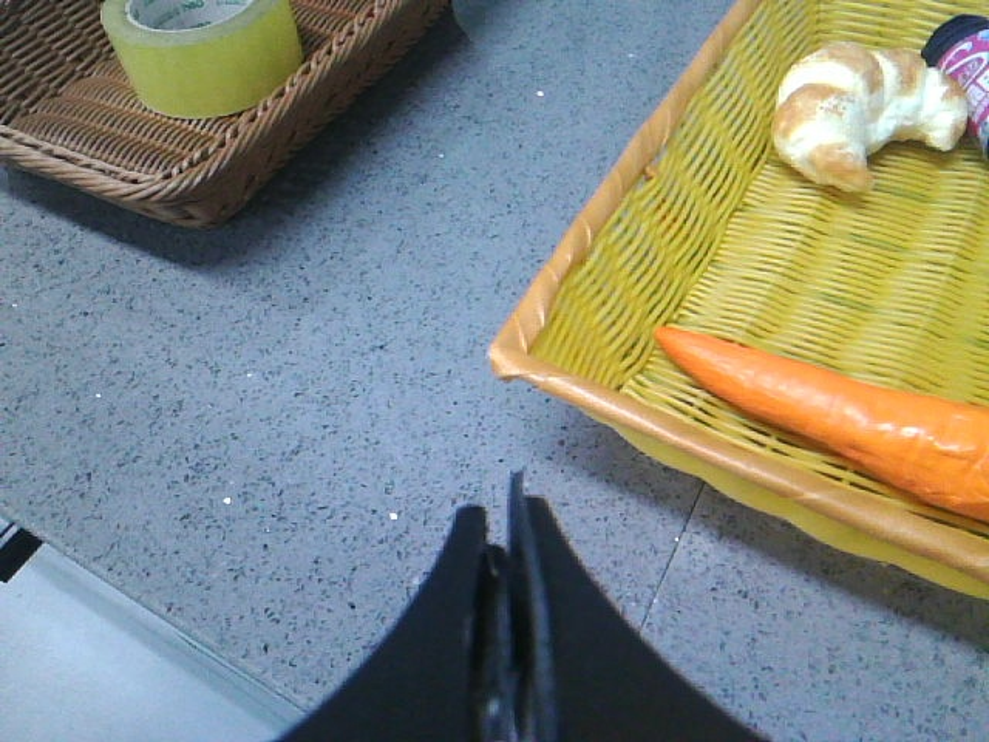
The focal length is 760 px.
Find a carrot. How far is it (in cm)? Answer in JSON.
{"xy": [836, 408], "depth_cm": 28.8}
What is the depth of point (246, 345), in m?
0.381
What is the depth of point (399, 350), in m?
0.373
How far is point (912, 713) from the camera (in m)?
0.264
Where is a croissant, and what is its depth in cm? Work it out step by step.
Position in the image: (866, 98)
Edge pixels: (776, 106), (964, 134)
Span in the image = sqrt((964 - 776)^2 + (134 - 106)^2) = 190 px
Real span ≈ 9.5 cm
Depth = focal length * real span / span in the image = 760 * 9.5 / 190 = 38.0 cm
